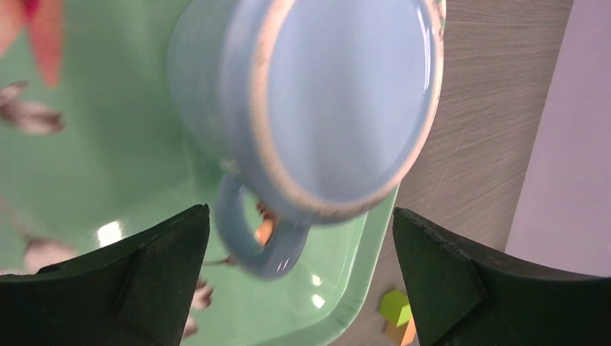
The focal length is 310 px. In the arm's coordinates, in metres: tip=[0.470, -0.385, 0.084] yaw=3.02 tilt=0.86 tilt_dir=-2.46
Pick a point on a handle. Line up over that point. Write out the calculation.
Handle: pixel (268, 262)
Where the gripper would land: (246, 184)
Gap right in the image ≈ -0.026 m (measured in the arm's xy plane; from this camera angle, the point appears right of the landing spot)
Gap up in the image ≈ -0.011 m
Image right, in the arm's axes = (cos(yaw), sin(yaw)) = (cos(3.02), sin(3.02)) = (-0.993, 0.121)
Image up, in the arm's axes = (-sin(yaw), cos(yaw)) = (-0.121, -0.993)
Move = gap right × image right + gap up × image up = -0.026 × (-0.993, 0.121) + (-0.011) × (-0.121, -0.993) = (0.027, 0.008) m
New position = tip + move = (0.470, -0.385) + (0.027, 0.008) = (0.497, -0.377) m
Length of the move = √(0.027² + 0.008²) = 0.028 m
Lined up to begin with (within 0.02 m)? 0.028 ≥ 0.02, so no
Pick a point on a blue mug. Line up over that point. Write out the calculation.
Blue mug: pixel (304, 77)
Where the gripper would land: (246, 184)
Gap right in the image ≈ -0.027 m (measured in the arm's xy plane; from this camera angle, the point appears right of the landing spot)
Gap up in the image ≈ 0.061 m
Image right, in the arm's axes = (cos(yaw), sin(yaw)) = (cos(3.02), sin(3.02)) = (-0.993, 0.121)
Image up, in the arm's axes = (-sin(yaw), cos(yaw)) = (-0.121, -0.993)
Move = gap right × image right + gap up × image up = -0.027 × (-0.993, 0.121) + 0.061 × (-0.121, -0.993) = (0.019, -0.064) m
New position = tip + move = (0.470, -0.385) + (0.019, -0.064) = (0.489, -0.449) m
Length of the move = √(0.019² + (-0.064)²) = 0.067 m
Lined up to begin with (within 0.02 m)? 0.067 ≥ 0.02, so no
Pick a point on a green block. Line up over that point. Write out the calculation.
Green block: pixel (395, 310)
Where the gripper would land: (246, 184)
Gap right in the image ≈ 0.164 m
Gap up in the image ≈ -0.175 m
Image right, in the arm's axes = (cos(yaw), sin(yaw)) = (cos(3.02), sin(3.02)) = (-0.993, 0.121)
Image up, in the arm's axes = (-sin(yaw), cos(yaw)) = (-0.121, -0.993)
Move = gap right × image right + gap up × image up = 0.164 × (-0.993, 0.121) + (-0.175) × (-0.121, -0.993) = (-0.142, 0.194) m
New position = tip + move = (0.470, -0.385) + (-0.142, 0.194) = (0.328, -0.191) m
Length of the move = √((-0.142)² + 0.194²) = 0.240 m
Lined up to begin with (within 0.02 m)? 0.240 ≥ 0.02, so no
